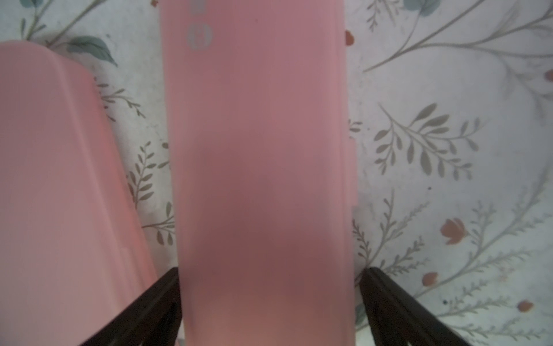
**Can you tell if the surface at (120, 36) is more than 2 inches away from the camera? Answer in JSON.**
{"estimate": true}

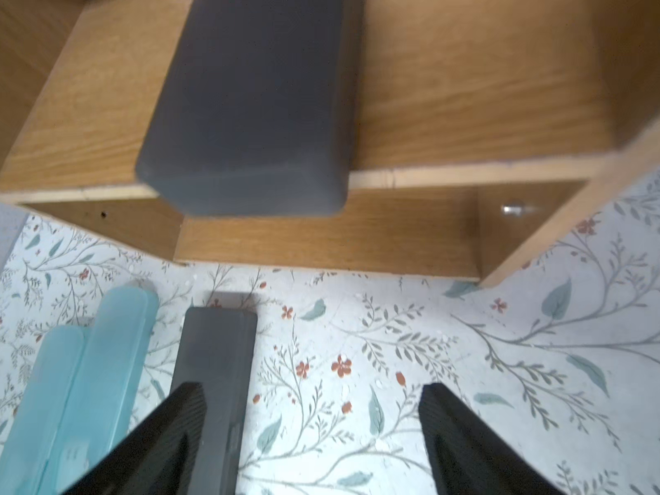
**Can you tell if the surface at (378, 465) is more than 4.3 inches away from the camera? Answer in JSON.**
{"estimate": true}

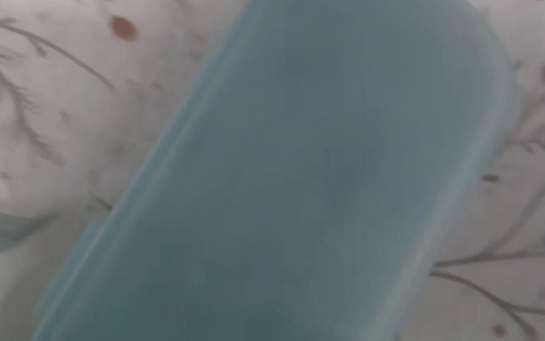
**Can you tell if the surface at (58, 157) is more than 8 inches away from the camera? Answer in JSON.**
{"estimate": false}

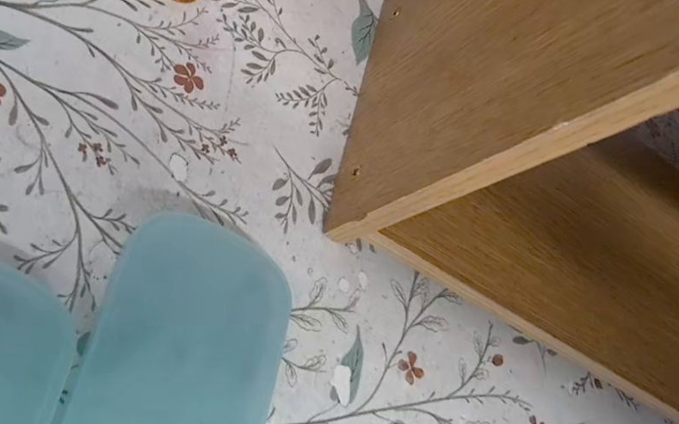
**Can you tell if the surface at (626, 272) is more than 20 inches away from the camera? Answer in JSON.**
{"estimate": false}

